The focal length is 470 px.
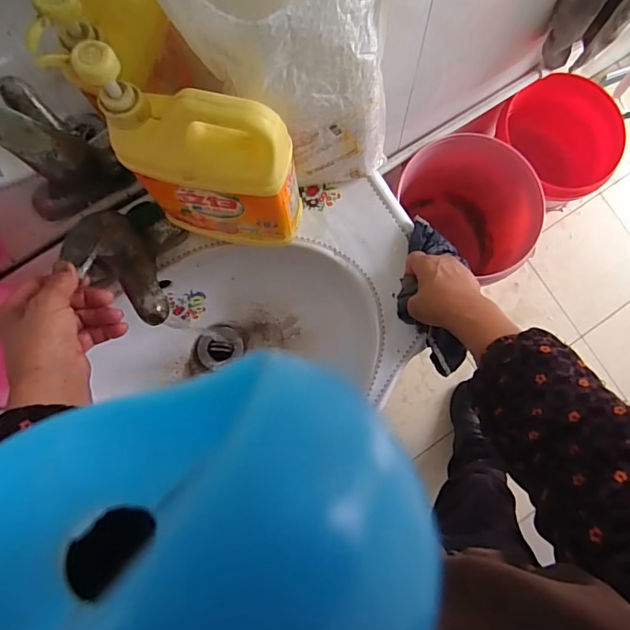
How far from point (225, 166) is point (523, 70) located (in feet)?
2.749

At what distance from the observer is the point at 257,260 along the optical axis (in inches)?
25.04

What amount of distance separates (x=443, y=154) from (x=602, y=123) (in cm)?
38.8

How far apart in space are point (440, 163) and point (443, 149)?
5.4 cm

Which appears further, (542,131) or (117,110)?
(542,131)

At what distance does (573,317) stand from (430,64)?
81.1cm

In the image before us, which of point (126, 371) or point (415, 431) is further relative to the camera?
point (415, 431)

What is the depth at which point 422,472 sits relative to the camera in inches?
46.82

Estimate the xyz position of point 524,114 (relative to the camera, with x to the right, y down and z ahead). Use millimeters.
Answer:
(568, -546, 1173)

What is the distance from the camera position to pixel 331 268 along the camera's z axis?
597 mm

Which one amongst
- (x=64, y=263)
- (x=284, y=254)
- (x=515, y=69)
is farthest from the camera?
(x=515, y=69)

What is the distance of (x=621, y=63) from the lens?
1298mm

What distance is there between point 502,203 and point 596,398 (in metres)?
0.843

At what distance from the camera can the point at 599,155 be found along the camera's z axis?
3.438ft

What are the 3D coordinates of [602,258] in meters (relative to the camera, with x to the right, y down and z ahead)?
(0.830, -0.162, 1.231)

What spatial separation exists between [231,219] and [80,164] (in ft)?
0.623

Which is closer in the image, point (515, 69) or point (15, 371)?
point (15, 371)

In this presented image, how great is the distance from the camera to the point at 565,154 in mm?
1162

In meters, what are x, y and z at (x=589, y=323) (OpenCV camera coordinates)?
(0.792, 0.024, 1.242)

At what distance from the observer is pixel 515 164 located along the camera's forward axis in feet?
3.039

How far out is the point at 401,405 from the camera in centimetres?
123.1

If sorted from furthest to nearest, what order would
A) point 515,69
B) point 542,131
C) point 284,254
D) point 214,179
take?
point 542,131 > point 515,69 > point 284,254 > point 214,179

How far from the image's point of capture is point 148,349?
0.673 metres
